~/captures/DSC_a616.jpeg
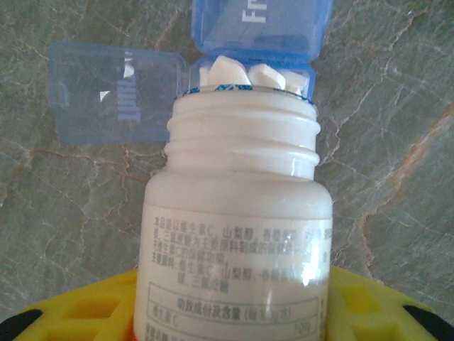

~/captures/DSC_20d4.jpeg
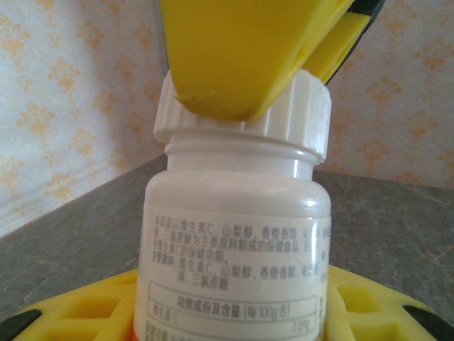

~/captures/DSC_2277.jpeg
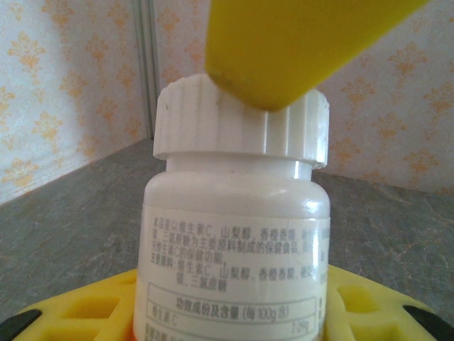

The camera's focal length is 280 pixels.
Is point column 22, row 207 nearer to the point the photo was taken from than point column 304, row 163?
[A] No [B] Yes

A

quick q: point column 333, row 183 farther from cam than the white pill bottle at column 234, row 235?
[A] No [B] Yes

B

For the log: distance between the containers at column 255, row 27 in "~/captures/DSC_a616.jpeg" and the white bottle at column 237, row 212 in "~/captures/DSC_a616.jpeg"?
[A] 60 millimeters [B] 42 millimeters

A

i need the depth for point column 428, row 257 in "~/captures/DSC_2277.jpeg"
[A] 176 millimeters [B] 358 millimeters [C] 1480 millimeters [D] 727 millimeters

B

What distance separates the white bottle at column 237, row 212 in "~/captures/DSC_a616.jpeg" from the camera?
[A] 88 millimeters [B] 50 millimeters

B

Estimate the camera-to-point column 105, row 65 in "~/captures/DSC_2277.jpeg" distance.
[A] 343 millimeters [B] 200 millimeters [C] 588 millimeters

C

